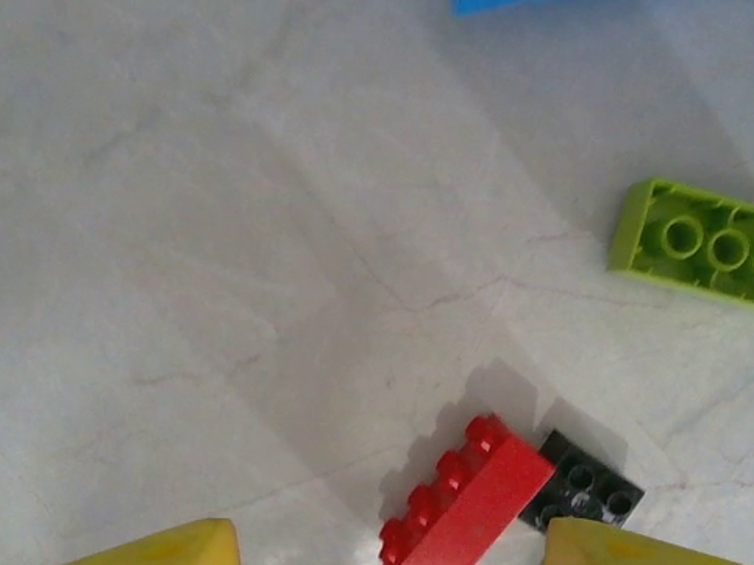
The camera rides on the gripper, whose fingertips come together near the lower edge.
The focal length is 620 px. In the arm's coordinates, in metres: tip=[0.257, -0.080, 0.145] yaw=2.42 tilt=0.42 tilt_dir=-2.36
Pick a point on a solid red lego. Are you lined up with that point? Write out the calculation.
Solid red lego: pixel (494, 475)
Spot straight below the gripper: (376, 407)
Offset right in the image: about 0.036 m
Offset up in the image: about -0.017 m
Image right, in the arm's axes = (cos(yaw), sin(yaw)) = (cos(2.42), sin(2.42)) = (-0.751, 0.661)
Image up, in the arm's axes = (-sin(yaw), cos(yaw)) = (-0.661, -0.751)
Move = offset right * image right + offset up * image up = 0.036 * (-0.751, 0.661) + (-0.017) * (-0.661, -0.751) = (-0.016, 0.037) m
Goal = tip + move = (0.257, -0.080) + (-0.016, 0.037) = (0.241, -0.043) m
Distance to move = sqrt((-0.016)^2 + 0.037^2) = 0.040 m
Lined up (within 0.02 m)? 0.040 >= 0.02, so no
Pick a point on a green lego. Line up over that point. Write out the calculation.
Green lego: pixel (684, 236)
Spot straight below the gripper: (376, 407)
Offset right in the image: about 0.103 m
Offset up in the image: about 0.059 m
Image right, in the arm's axes = (cos(yaw), sin(yaw)) = (cos(2.42), sin(2.42)) = (-0.751, 0.661)
Image up, in the arm's axes = (-sin(yaw), cos(yaw)) = (-0.661, -0.751)
Move = offset right * image right + offset up * image up = 0.103 * (-0.751, 0.661) + 0.059 * (-0.661, -0.751) = (-0.116, 0.024) m
Goal = tip + move = (0.257, -0.080) + (-0.116, 0.024) = (0.141, -0.056) m
Distance to move = sqrt((-0.116)^2 + 0.024^2) = 0.118 m
Lined up to begin with (within 0.02 m)? 0.118 >= 0.02, so no
